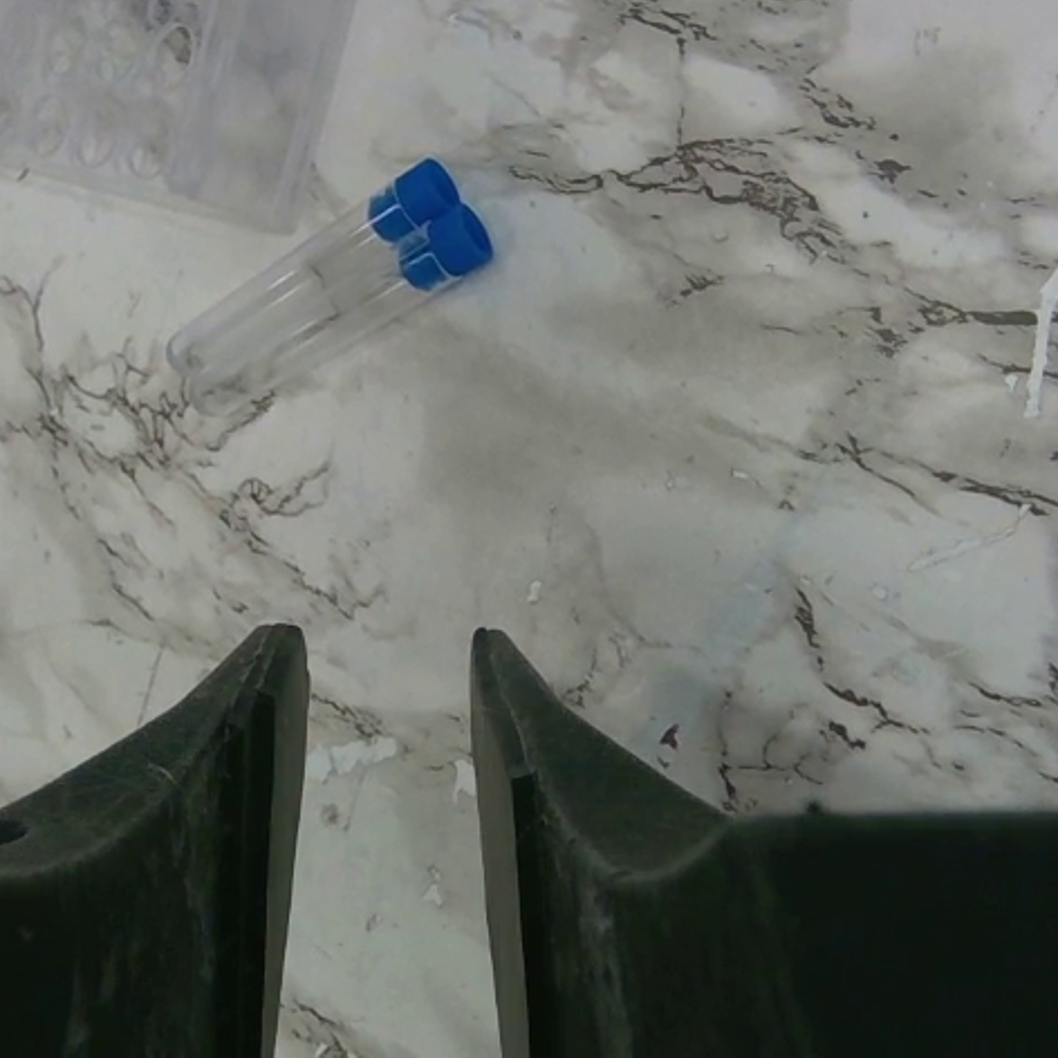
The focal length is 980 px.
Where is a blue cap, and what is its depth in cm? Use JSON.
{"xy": [424, 193], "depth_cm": 19.9}
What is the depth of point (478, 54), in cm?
20.5
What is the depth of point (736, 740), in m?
0.18
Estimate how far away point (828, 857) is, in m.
0.03
